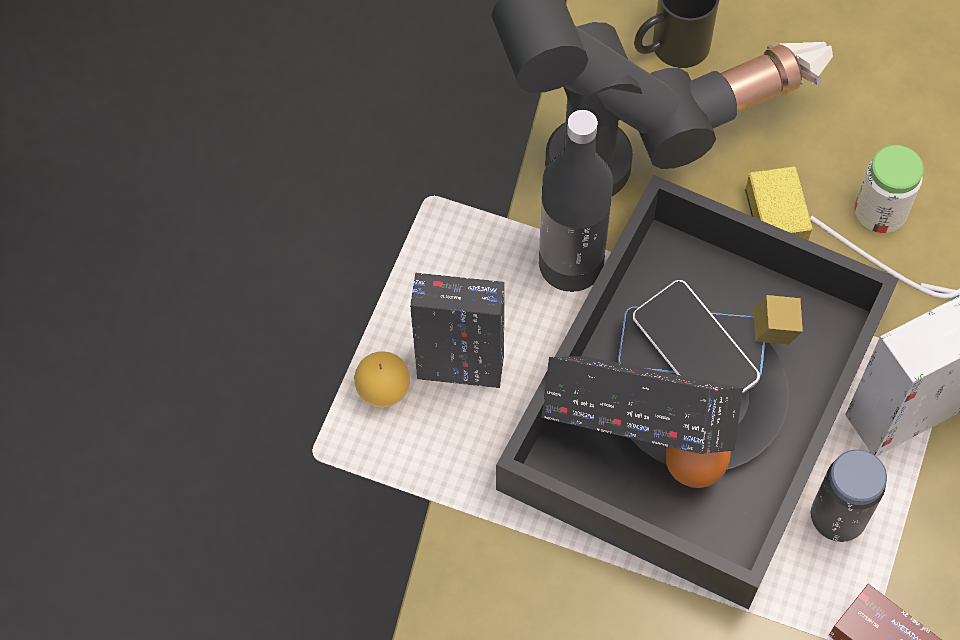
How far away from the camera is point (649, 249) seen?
2060mm

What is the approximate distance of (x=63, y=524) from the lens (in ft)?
9.038

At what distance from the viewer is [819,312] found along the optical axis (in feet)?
6.633

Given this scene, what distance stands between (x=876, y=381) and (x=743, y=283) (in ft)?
0.809

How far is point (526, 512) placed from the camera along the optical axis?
6.298ft

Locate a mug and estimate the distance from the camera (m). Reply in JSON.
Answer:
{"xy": [680, 33], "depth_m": 2.116}

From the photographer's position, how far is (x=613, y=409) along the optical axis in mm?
1842

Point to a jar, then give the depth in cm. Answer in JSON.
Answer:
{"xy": [889, 188], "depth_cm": 198.4}

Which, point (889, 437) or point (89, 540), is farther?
point (89, 540)

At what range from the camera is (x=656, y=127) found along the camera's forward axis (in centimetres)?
196.8

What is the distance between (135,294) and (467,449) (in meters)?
1.144

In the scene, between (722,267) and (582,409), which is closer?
(582,409)

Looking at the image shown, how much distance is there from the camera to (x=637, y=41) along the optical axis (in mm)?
2125

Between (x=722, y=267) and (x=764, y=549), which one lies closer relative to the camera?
(x=764, y=549)

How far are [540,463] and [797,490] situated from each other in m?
0.283

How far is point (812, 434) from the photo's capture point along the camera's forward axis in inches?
76.95

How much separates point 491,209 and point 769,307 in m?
1.138

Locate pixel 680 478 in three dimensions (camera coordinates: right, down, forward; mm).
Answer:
(213, 169, 1874)

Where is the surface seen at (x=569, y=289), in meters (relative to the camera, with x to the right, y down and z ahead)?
(0.103, -0.035, 2.035)
